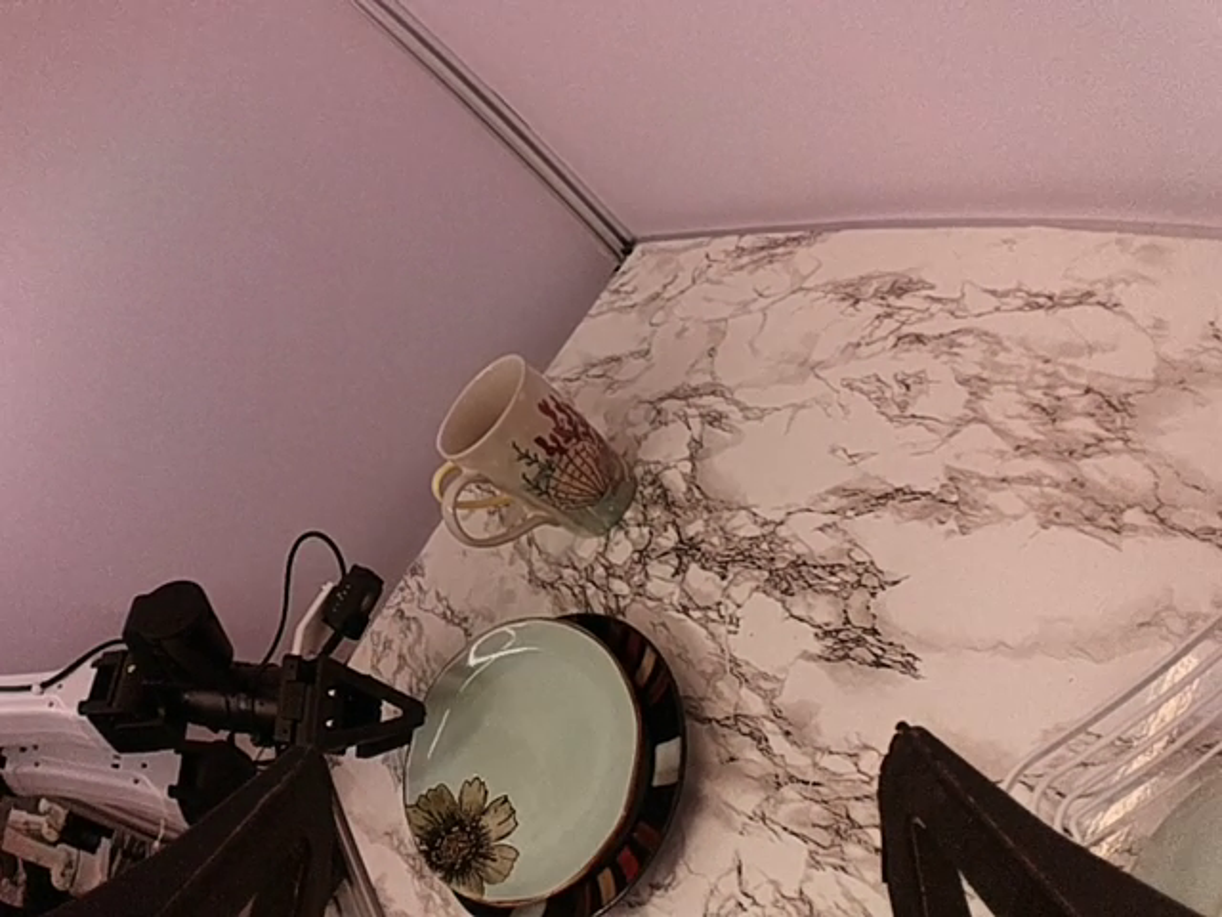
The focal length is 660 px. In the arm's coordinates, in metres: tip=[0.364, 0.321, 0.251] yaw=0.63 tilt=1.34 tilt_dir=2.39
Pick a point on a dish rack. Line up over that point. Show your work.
Dish rack: at (1110, 778)
Going straight down, the gripper lands at: (943, 876)
Error right in the image ~ 0.084 m
Error up in the image ~ 0.014 m
Image right, in the arm's axes = (cos(yaw), sin(yaw)) = (cos(0.63), sin(0.63)) = (0.808, 0.589)
Image up, in the arm's axes = (-sin(yaw), cos(yaw)) = (-0.589, 0.808)
Move = error right * image right + error up * image up = 0.084 * (0.808, 0.589) + 0.014 * (-0.589, 0.808) = (0.060, 0.061) m
New position = tip + move = (0.364, 0.321) + (0.060, 0.061) = (0.424, 0.382) m
Length of the move = sqrt(0.060**2 + 0.061**2) = 0.086 m
Lined up to begin with (within 0.02 m)? 0.086 >= 0.02, so no
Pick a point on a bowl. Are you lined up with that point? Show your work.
Bowl: at (524, 755)
Going straight down, the gripper lands at: (943, 876)
Error right in the image ~ -0.247 m
Error up in the image ~ 0.131 m
Image right, in the arm's axes = (cos(yaw), sin(yaw)) = (cos(0.63), sin(0.63)) = (0.808, 0.589)
Image up, in the arm's axes = (-sin(yaw), cos(yaw)) = (-0.589, 0.808)
Move = error right * image right + error up * image up = -0.247 * (0.808, 0.589) + 0.131 * (-0.589, 0.808) = (-0.277, -0.040) m
New position = tip + move = (0.364, 0.321) + (-0.277, -0.040) = (0.087, 0.281) m
Length of the move = sqrt((-0.277)**2 + (-0.040)**2) = 0.280 m
Lined up (within 0.02 m)? 0.280 >= 0.02, so no
